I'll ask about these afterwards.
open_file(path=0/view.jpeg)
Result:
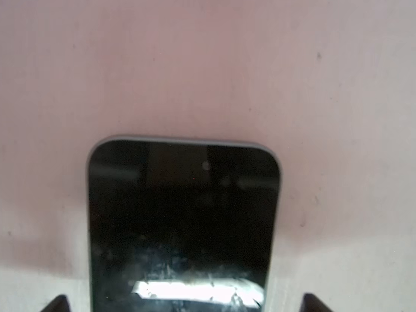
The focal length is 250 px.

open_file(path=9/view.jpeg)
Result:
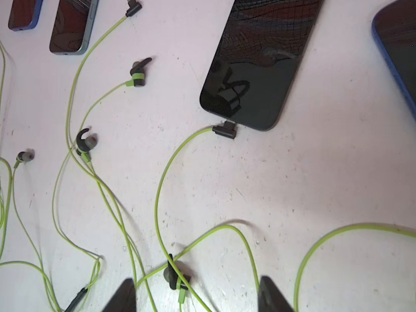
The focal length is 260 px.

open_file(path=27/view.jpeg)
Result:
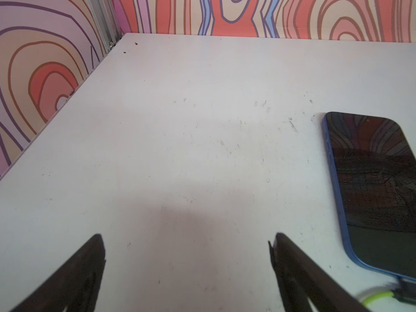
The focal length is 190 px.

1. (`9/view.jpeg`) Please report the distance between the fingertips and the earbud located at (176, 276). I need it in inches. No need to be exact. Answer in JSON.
{"result_in": 5}
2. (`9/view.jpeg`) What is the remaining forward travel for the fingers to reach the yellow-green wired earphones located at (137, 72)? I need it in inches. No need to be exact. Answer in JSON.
{"result_in": 8}
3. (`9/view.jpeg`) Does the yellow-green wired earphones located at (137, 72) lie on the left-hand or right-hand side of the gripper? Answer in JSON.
{"result": "left"}
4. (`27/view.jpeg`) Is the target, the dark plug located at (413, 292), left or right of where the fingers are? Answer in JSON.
{"result": "right"}
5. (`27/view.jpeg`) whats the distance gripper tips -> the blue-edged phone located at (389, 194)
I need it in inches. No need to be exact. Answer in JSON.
{"result_in": 7}
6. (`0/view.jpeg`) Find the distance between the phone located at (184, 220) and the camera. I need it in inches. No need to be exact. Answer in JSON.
{"result_in": 4}
